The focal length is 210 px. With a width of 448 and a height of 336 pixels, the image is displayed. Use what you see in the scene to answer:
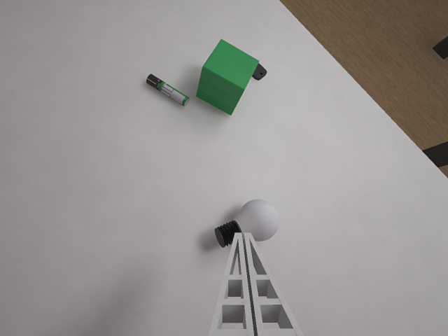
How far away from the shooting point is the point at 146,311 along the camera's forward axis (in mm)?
151

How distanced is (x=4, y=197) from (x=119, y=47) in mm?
170

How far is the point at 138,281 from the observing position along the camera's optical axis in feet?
0.51

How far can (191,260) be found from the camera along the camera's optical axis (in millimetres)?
170

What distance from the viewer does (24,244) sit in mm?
145

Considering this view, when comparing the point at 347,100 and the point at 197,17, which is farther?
the point at 347,100

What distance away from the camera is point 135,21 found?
0.23m

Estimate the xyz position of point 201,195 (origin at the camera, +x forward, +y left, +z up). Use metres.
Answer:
(0.189, 0.021, -0.025)

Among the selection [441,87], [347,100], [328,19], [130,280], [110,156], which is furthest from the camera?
[441,87]

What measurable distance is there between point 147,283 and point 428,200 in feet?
1.11

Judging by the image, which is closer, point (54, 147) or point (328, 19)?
point (54, 147)

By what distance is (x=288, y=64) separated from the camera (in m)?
0.28

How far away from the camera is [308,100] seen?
26.5 cm

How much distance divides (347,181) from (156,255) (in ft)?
0.71

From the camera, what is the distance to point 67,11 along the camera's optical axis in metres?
0.21

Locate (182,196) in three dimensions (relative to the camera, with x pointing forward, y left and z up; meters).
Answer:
(0.185, 0.036, -0.025)

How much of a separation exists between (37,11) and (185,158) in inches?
8.18
